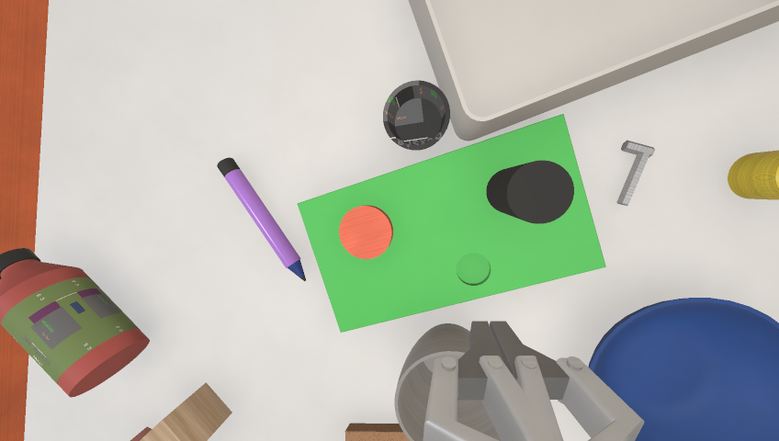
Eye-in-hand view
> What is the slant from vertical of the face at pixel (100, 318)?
5 degrees.
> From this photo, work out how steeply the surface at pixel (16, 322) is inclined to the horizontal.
8 degrees.
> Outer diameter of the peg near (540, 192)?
3.4 cm.
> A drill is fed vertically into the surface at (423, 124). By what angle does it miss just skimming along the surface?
90 degrees.
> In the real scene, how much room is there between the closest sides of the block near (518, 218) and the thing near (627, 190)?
2.9 cm.
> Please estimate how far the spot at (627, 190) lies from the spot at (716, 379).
16.7 cm.
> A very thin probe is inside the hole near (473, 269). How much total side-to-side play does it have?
2.6 cm.
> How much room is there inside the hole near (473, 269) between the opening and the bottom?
0.5 cm.
